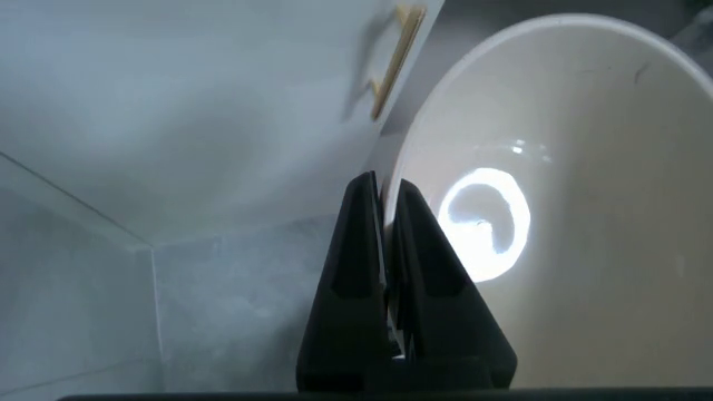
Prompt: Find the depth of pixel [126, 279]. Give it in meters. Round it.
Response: 0.65m

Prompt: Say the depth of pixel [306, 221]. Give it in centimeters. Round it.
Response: 86cm

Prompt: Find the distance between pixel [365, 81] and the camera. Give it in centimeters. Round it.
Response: 30cm

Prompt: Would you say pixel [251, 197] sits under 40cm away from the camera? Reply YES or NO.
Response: NO

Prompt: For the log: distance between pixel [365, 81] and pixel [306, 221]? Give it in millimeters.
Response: 588mm

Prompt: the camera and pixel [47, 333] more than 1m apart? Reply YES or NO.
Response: NO

